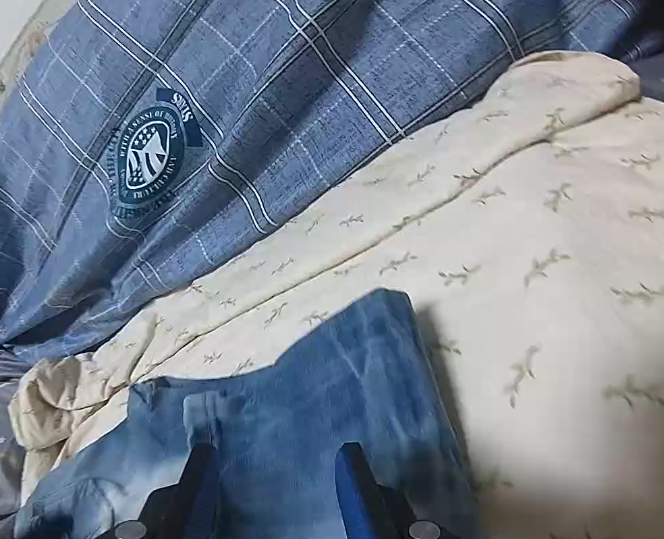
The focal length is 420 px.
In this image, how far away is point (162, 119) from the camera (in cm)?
42.5

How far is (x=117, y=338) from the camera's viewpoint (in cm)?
51.1

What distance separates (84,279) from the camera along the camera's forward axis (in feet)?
1.538

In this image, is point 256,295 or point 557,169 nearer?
point 557,169

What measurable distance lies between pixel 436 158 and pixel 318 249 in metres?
0.120

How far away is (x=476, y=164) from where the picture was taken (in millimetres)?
266

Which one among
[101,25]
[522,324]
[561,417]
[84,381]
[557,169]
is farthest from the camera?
[84,381]

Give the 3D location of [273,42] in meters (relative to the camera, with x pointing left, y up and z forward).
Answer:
(0.049, 0.227, 0.364)

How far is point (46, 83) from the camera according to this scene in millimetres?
427

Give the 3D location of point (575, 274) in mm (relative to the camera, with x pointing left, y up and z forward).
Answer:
(-109, 2, 164)

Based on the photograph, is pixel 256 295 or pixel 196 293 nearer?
pixel 256 295

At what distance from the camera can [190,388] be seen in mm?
290

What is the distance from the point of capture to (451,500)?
0.128 m

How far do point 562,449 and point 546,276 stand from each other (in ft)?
0.265

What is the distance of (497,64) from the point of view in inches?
12.86

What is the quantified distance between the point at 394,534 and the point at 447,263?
18.2 cm

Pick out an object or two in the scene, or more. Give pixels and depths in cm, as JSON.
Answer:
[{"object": "jeans", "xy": [320, 406], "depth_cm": 19.0}, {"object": "round crest", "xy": [150, 163], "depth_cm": 42.1}]

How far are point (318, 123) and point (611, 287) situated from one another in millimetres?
309
